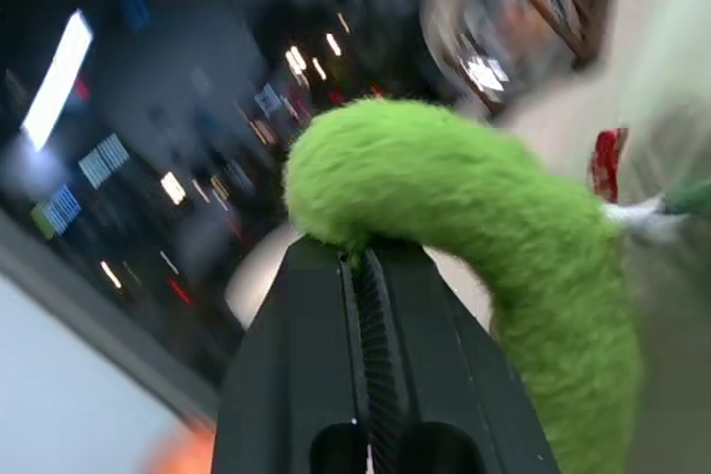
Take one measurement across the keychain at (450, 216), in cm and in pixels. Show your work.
Actual size ≈ 6.3 cm
Endpoints: (343, 107), (635, 403)
Apparent size = √((635 − 343)² + (403 − 107)²) = 416 px
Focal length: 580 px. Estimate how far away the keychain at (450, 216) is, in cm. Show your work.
Distance = focal length × actual size ÷ apparent size = 580 × 6.3 ÷ 416 = 8.8 cm
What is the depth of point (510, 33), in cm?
56.1
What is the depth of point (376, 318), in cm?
7.4
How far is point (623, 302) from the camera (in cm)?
8.5
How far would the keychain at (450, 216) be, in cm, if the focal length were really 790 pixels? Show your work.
Distance = focal length × actual size ÷ apparent size = 790 × 6.3 ÷ 416 = 12.0 cm
